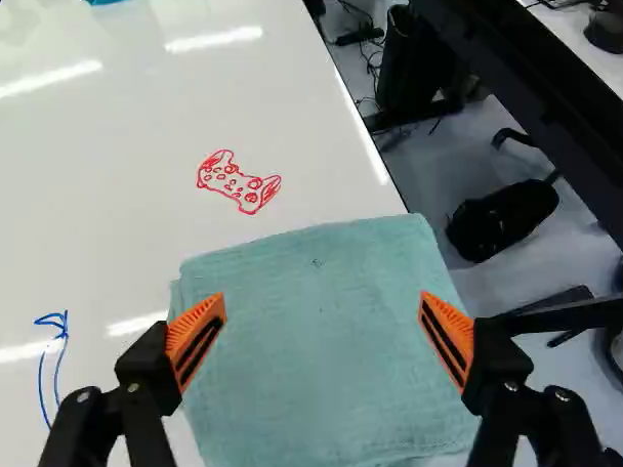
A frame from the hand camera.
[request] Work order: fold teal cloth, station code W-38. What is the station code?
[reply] The station code is W-38.
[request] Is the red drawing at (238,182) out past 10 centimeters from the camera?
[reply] Yes.
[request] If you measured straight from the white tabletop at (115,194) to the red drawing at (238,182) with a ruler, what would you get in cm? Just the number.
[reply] 14
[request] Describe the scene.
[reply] A green-blue cloth lies on a glossy white surface between two orange-tipped gripper fingers. A red drawing of a game controller and some blue marker lines are on the white surface. To the right, black equipment and cables can be seen over a grey floor.
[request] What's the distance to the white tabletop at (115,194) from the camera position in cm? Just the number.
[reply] 29
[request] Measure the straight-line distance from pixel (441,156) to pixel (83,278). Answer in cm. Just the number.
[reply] 143
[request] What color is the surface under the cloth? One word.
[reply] White
